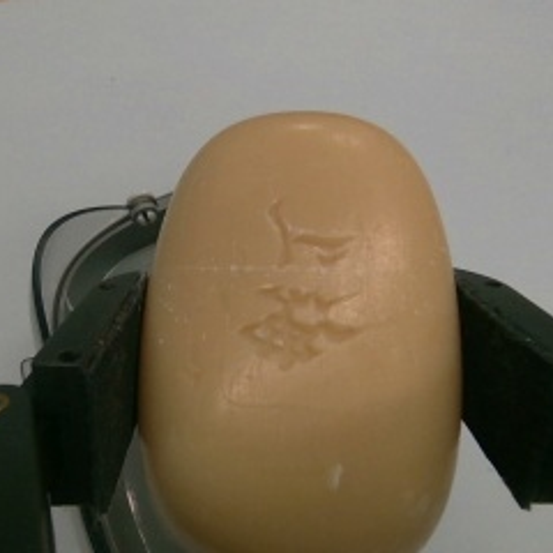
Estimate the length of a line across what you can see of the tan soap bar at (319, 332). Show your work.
Actual span ≈ 5.3 cm
Endpoints: (144, 332), (457, 332)
Span in the image = 457 − 144 = 313 px
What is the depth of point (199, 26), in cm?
29.4
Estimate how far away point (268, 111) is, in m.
0.261
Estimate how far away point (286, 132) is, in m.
0.094
